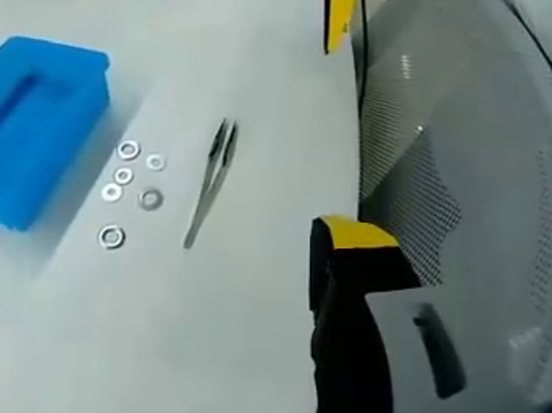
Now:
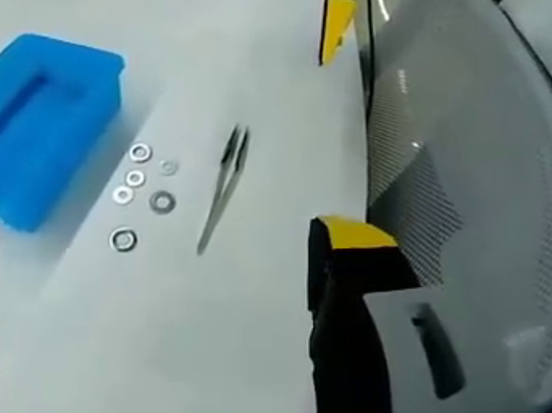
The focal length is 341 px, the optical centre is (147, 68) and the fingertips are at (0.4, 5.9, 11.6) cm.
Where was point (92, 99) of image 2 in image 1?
[80, 97]
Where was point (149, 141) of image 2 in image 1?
[137, 137]
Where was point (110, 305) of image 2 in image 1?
[100, 302]
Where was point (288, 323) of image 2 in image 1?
[280, 317]
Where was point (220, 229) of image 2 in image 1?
[208, 223]
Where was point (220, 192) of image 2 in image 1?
[207, 187]
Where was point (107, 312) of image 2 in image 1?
[97, 308]
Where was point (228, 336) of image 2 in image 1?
[218, 331]
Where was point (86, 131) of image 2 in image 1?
[75, 129]
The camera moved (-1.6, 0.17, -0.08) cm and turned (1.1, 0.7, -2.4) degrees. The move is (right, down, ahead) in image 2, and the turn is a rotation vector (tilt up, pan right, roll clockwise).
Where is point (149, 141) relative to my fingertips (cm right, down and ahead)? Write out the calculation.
In image 1: (137, 137)
Lens distortion: small
Corrected for the turn = (137, 137) rotated by (-1.1, -0.7, 2.4) degrees = (130, 143)
Disparity in x = 130 - 149 = -19 px
Pixels from centre = 130 - 147 = -17 px
Depth = (focal length * move right - pixels from centre * move ahead) / disparity = (341 * (-1.6) - (-17) * (-0.08)) / (-19) = (-545.6 - 1.36) / (-19) = -546.96 / (-19) = 28.8 cm
Right of the camera ≈ 0.1 cm
Down from the camera ≈ 6.3 cm
Offset = (right, down, depth) - fingertips = (0.1, 6.3, 28.8) - (0.4, 5.9, 11.6) = (-0.3, 0.4, 17.2) cm
Between the fingers? no
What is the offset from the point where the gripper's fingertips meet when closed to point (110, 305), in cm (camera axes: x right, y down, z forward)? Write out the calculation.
In image 1: (100, 302)
Lens distortion: too large to triangulate
Depth by eye ≈ 18.4 cm
Right of the camera ≈ -2.5 cm
Down from the camera ≈ 15.7 cm
Offset = (right, down, depth) - fingertips = (-2.5, 15.7, 18.4) - (0.4, 5.9, 11.6) = (-2.9, 9.8, 6.8) cm
Between the fingers? no
